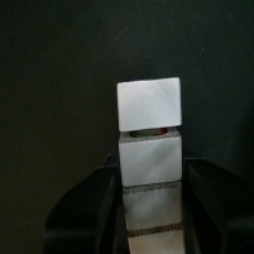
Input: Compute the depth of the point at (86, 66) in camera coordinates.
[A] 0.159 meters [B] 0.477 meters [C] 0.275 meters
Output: A
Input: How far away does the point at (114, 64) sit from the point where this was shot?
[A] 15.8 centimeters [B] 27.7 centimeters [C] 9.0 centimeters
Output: A
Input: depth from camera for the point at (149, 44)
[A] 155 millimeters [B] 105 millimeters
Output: A
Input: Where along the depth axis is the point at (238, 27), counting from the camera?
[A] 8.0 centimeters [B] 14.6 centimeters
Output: B
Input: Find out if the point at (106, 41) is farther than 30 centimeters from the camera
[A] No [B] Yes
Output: A
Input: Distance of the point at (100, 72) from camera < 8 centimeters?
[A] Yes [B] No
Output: B
